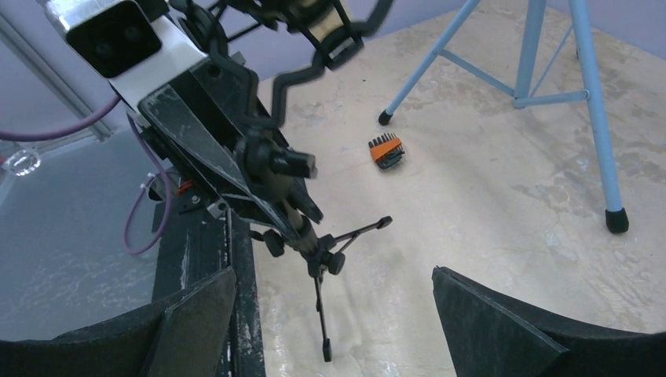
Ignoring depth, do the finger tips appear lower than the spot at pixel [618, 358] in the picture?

No.

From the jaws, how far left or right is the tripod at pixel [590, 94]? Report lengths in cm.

26.5 cm right or so.

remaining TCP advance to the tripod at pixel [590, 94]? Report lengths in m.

0.237 m ahead.

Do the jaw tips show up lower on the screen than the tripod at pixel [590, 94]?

Yes.

